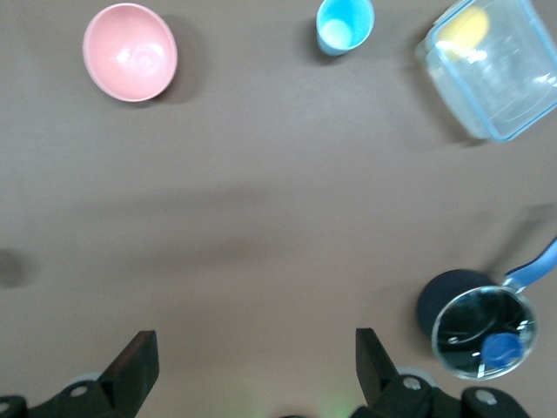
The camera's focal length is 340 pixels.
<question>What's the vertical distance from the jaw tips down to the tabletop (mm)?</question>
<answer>about 433 mm</answer>
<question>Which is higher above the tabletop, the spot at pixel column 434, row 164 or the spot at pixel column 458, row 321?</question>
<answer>the spot at pixel column 458, row 321</answer>
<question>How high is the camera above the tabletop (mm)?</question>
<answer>about 581 mm</answer>
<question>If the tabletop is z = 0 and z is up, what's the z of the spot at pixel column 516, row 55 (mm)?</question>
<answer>about 44 mm</answer>
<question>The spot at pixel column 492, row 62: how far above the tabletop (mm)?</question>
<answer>about 45 mm</answer>
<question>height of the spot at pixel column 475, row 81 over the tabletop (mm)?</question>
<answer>about 54 mm</answer>
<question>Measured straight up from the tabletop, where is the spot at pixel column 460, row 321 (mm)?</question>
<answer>about 48 mm</answer>
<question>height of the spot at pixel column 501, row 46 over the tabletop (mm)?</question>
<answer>about 45 mm</answer>
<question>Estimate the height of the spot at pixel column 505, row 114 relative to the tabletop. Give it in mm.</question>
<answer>about 38 mm</answer>
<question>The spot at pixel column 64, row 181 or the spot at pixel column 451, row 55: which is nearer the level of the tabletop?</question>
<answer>the spot at pixel column 64, row 181</answer>
